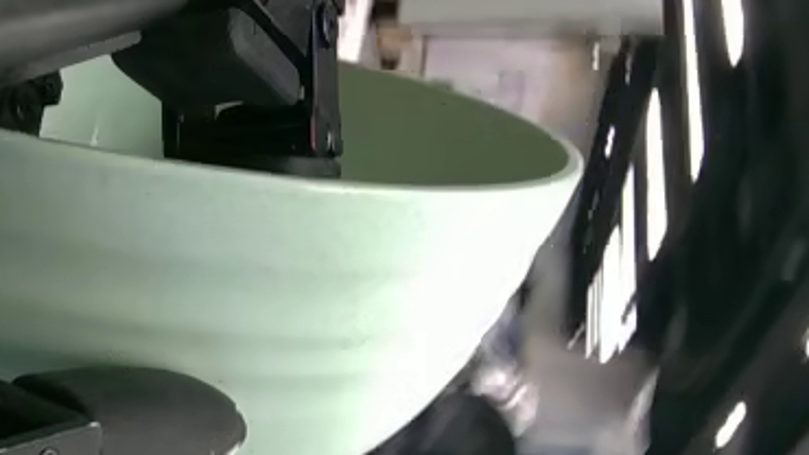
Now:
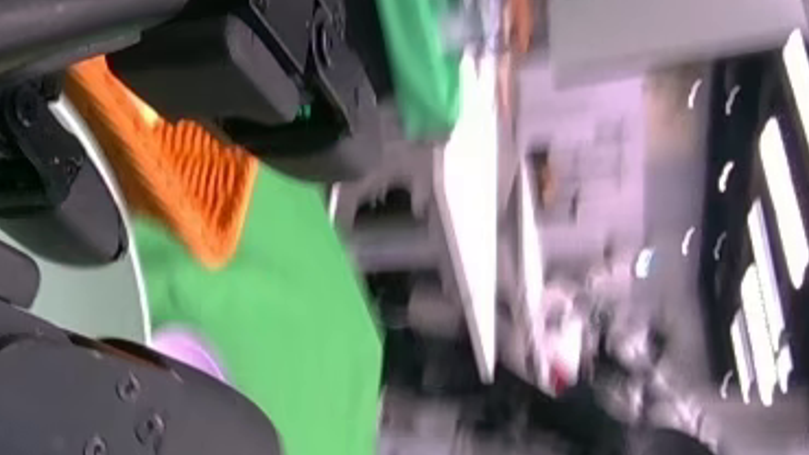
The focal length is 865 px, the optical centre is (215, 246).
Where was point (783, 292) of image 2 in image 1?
[639, 260]
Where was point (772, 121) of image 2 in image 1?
[655, 95]
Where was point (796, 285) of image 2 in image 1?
[651, 256]
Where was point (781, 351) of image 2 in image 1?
[628, 314]
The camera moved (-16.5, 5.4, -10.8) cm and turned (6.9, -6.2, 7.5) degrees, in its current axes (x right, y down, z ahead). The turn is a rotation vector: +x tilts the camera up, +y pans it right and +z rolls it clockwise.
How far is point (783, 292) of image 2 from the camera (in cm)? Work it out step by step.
Match in image 1: (639, 260)
Lens distortion: too large to triangulate
Estimated depth: about 464.2 cm
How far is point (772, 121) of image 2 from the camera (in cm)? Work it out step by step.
Match in image 1: (655, 95)
Lens distortion: too large to triangulate
Estimated depth: about 471.0 cm
